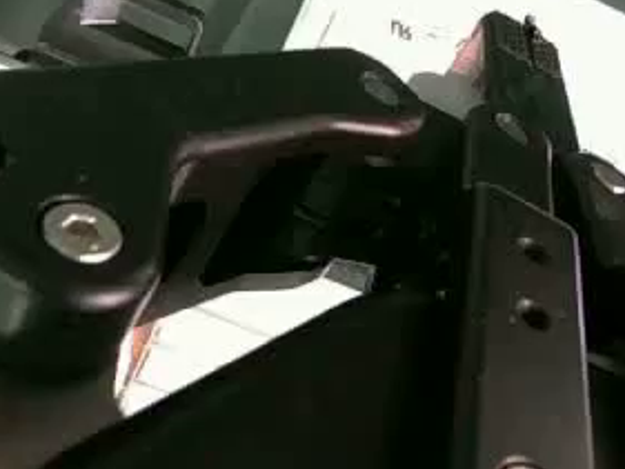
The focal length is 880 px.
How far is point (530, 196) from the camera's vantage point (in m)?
0.107

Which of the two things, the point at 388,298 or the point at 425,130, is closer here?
the point at 388,298

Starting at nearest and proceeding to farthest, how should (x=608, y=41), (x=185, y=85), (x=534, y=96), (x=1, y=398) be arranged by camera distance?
1. (x=1, y=398)
2. (x=185, y=85)
3. (x=534, y=96)
4. (x=608, y=41)

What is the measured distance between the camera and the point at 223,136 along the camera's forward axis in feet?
0.309

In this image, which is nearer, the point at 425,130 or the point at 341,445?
the point at 341,445

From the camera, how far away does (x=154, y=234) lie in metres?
0.078

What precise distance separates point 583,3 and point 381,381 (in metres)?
0.144

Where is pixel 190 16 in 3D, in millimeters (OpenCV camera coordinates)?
(-30, -55, 223)

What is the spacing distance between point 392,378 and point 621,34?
147mm

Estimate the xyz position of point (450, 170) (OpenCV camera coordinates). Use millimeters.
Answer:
(18, -8, 112)

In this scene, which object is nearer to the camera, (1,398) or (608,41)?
(1,398)

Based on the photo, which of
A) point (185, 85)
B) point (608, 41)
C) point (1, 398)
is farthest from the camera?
point (608, 41)

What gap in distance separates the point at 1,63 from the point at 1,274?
17.2 centimetres

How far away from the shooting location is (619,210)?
0.116 m

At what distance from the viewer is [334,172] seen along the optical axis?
0.110 meters

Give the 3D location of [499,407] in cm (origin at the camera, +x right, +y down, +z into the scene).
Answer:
(1.5, 1.4, 7.0)

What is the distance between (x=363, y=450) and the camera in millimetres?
74

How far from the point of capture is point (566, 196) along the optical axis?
11.8 centimetres

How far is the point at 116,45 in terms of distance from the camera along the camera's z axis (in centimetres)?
23.3

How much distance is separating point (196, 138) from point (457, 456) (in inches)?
1.69

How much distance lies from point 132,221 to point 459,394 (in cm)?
3.1

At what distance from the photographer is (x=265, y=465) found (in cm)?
7.0
